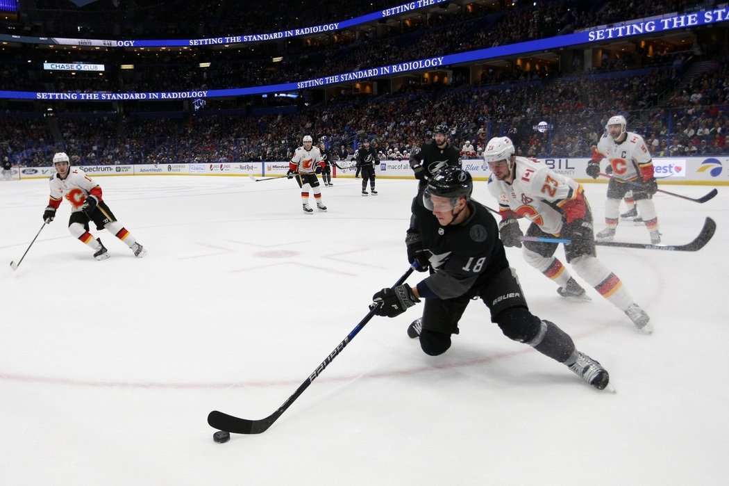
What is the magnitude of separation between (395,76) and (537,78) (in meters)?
8.86

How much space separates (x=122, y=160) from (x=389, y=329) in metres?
29.8

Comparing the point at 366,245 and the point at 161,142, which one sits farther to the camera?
the point at 161,142

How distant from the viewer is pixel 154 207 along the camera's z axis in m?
11.6

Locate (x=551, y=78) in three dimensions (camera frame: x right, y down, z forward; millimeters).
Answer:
(7142, -6280, 21938)

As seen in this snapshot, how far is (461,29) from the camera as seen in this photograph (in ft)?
89.5

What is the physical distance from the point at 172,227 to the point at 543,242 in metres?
6.03

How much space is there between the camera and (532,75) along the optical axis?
23078 mm

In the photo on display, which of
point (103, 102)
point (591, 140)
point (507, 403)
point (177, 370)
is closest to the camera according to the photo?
point (507, 403)

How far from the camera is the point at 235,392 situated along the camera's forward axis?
265 cm

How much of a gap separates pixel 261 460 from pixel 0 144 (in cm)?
3257

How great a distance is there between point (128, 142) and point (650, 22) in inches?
1155

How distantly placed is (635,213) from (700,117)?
6491 millimetres

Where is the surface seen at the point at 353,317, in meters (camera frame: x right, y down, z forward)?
(-0.08, 0.49, 3.81)

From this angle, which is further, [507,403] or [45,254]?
[45,254]

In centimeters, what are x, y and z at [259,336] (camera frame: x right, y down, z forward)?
(-63, 56, 344)

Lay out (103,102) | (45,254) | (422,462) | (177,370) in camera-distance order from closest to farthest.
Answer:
(422,462)
(177,370)
(45,254)
(103,102)

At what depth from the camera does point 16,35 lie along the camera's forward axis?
3584 cm

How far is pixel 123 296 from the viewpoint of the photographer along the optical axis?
14.7 ft

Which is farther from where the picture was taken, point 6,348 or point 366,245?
point 366,245

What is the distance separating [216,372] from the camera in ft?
9.49

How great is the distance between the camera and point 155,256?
6.14 m

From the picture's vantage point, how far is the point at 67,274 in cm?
538
